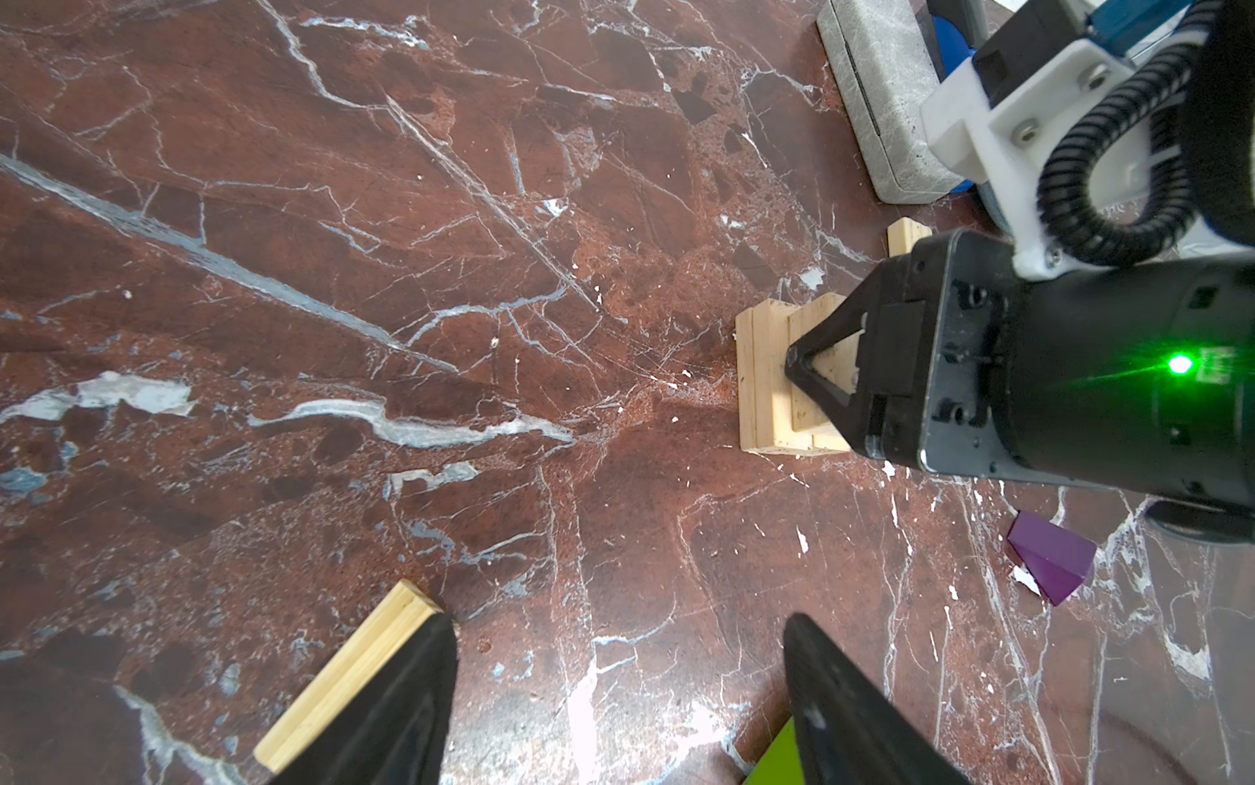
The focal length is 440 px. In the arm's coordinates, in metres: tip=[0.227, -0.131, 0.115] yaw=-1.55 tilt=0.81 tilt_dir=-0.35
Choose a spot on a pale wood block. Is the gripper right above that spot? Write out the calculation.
Pale wood block: at (407, 609)
Where the gripper would land: (530, 585)
Gap right in the image ≈ -0.047 m
Gap up in the image ≈ -0.004 m
Image right, in the arm's axes = (cos(yaw), sin(yaw)) = (cos(-1.55), sin(-1.55)) = (0.021, -1.000)
Image up, in the arm's axes = (-sin(yaw), cos(yaw)) = (1.000, 0.021)
Move = gap right · image right + gap up · image up = -0.047 · (0.021, -1.000) + (-0.004) · (1.000, 0.021) = (-0.005, 0.047) m
Target = tip + move = (0.227, -0.131) + (-0.005, 0.047) = (0.222, -0.084) m
Distance to move = √((-0.005)² + 0.047²) = 0.047 m
Lined up (within 0.02 m)? 0.047 ≥ 0.02, so no
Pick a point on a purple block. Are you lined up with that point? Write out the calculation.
Purple block: at (1056, 554)
Where the gripper would land: (530, 585)
Gap right in the image ≈ 0.344 m
Gap up in the image ≈ 0.004 m
Image right, in the arm's axes = (cos(yaw), sin(yaw)) = (cos(-1.55), sin(-1.55)) = (0.021, -1.000)
Image up, in the arm's axes = (-sin(yaw), cos(yaw)) = (1.000, 0.021)
Move = gap right · image right + gap up · image up = 0.344 · (0.021, -1.000) + 0.004 · (1.000, 0.021) = (0.011, -0.344) m
Target = tip + move = (0.227, -0.131) + (0.011, -0.344) = (0.238, -0.475) m
Distance to move = √(0.011² + (-0.344)²) = 0.344 m
Lined up (within 0.02 m)? 0.344 ≥ 0.02, so no
